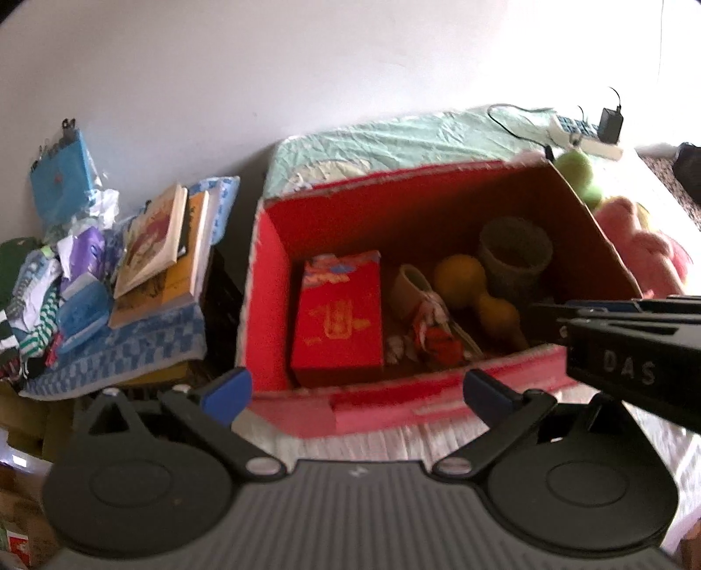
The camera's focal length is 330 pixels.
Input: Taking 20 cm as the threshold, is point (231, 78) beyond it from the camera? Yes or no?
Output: yes
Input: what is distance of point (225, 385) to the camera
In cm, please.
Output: I'd estimate 10.6 cm.
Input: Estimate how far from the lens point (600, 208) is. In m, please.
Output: Somewhere near 0.281 m.
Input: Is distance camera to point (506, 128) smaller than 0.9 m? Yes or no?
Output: yes
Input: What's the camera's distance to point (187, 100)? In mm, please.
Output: Maybe 504 mm.
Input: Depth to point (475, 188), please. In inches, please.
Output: The camera is 11.6 in from point (475, 188).
